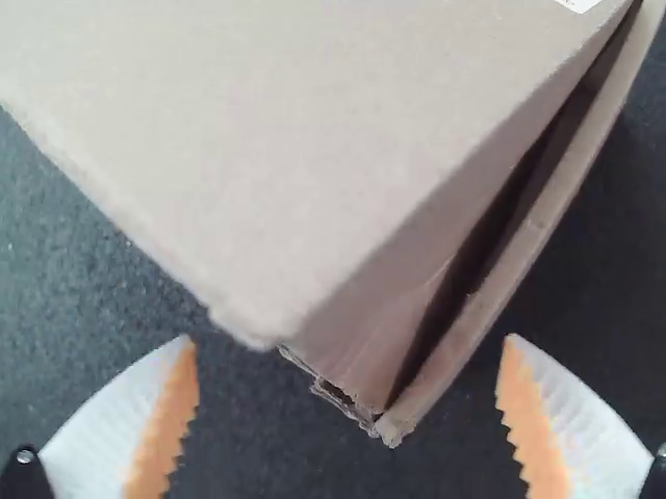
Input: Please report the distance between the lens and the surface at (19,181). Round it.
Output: ~28 centimetres
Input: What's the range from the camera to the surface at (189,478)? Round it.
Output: ~23 centimetres
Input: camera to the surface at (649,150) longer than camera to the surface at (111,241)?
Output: No
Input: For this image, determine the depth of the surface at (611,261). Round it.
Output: ~19 centimetres
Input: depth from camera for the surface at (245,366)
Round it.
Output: ~23 centimetres
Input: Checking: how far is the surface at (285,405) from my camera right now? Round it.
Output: ~22 centimetres
